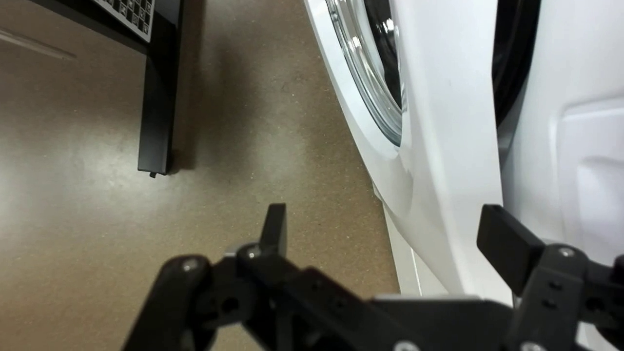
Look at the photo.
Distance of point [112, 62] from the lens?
87.5 cm
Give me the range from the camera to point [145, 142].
83.4 cm
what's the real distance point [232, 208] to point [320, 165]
24.8 cm
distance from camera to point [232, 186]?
90.1 cm
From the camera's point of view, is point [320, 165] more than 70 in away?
no
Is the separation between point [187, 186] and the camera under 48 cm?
no
